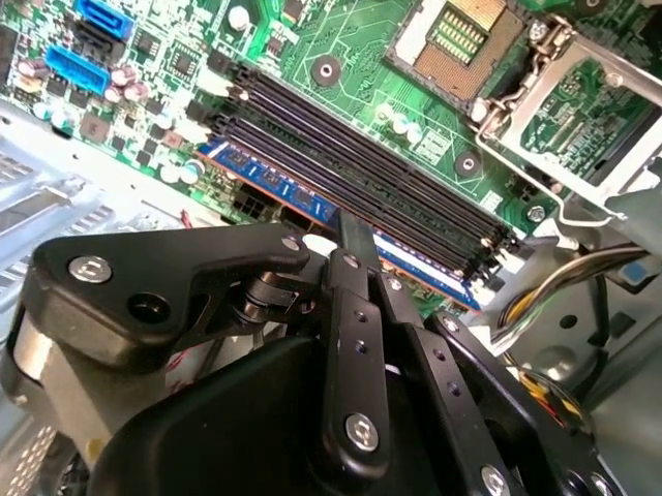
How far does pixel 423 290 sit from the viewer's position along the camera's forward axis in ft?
0.705

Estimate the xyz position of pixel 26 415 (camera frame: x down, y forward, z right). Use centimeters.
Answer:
(4.3, 10.2, -7.7)

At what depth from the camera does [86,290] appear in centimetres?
6.3

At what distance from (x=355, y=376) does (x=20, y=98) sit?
0.187 meters

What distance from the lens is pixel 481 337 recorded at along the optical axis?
7.48 inches

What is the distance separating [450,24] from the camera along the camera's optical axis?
0.524 feet

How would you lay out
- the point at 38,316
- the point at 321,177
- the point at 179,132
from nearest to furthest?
the point at 38,316 < the point at 179,132 < the point at 321,177

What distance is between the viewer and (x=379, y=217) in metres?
0.190

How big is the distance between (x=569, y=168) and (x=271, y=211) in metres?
0.139

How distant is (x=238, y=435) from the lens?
6.1cm

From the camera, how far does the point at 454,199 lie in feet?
0.617

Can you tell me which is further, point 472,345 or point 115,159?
point 115,159

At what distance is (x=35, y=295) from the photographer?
0.204 ft

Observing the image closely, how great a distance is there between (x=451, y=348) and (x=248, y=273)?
2.26 inches

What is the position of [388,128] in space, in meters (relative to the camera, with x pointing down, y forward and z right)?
(-0.052, 0.178, 0.026)

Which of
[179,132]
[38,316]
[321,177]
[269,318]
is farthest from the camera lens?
[321,177]

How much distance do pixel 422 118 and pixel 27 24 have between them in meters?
0.162

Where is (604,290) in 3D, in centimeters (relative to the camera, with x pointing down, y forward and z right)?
(2.4, 22.1, 15.0)

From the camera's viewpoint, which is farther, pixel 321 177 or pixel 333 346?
pixel 321 177

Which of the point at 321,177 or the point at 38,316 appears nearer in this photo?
the point at 38,316

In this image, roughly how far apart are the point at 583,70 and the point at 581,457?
15.4cm

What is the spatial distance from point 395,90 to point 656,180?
0.110 meters

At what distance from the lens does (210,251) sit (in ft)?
0.295
